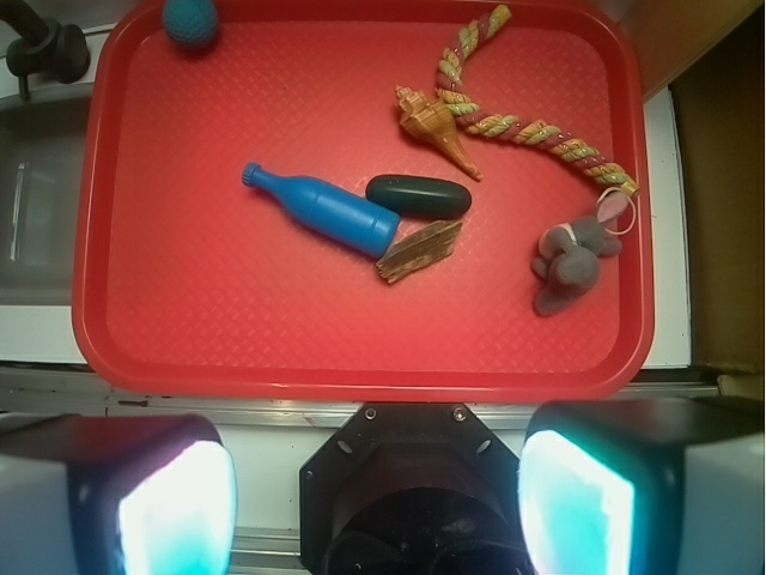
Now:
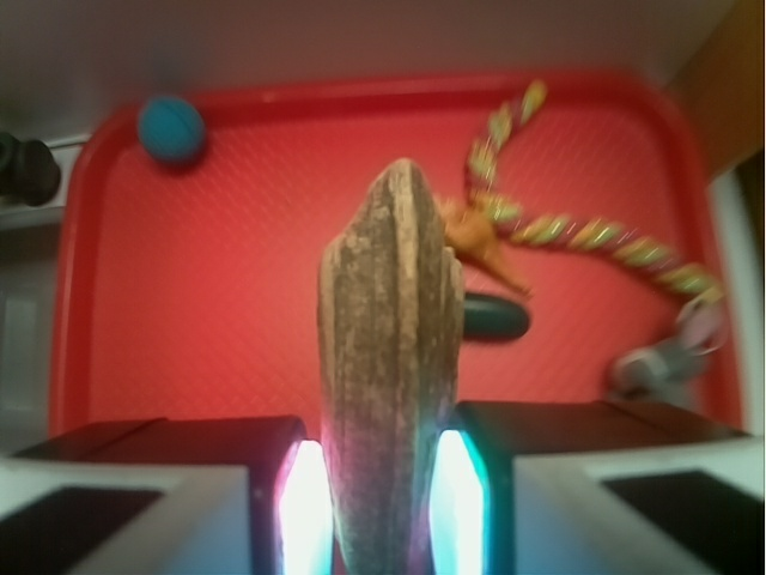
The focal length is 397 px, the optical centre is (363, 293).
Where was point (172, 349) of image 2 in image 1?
[182, 203]
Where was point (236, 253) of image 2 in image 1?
[239, 127]
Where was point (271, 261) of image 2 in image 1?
[267, 136]
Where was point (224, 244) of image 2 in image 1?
[229, 120]
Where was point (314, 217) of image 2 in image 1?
[306, 101]
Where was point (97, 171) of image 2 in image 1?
[124, 53]
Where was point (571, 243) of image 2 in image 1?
[517, 138]
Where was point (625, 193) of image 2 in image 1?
[569, 102]
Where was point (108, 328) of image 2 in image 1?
[128, 184]
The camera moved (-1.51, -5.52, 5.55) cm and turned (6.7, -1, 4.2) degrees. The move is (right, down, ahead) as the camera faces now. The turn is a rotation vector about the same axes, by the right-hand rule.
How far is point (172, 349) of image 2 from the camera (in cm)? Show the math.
Same point in image 1: (182, 203)
Lens distortion: small
Without the rotation = (182, 203) rotated by (-6.7, 1, -4.2) degrees = (189, 264)
Parallax in y = 264 - 349 = -85 px
Pixels from centre = 264 - 293 = -29 px
Depth = (focal length * move down - pixels from centre * move ahead) / parallax = (397 * (-5.52) - (-29) * 5.55) / (-85) = (-2191.44 - (-160.95)) / (-85) = -2030.49 / (-85) = 23.9 cm
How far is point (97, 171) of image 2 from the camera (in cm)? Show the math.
Same point in image 1: (124, 53)
Lens distortion: too large to triangulate
Depth: about 24.8 cm
